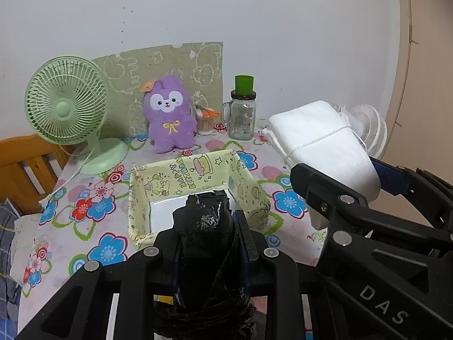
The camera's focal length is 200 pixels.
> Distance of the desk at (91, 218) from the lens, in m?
0.360 m
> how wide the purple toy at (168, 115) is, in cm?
13.4 cm
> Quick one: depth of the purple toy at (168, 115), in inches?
20.2 in
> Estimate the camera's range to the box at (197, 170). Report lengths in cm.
37.1 cm
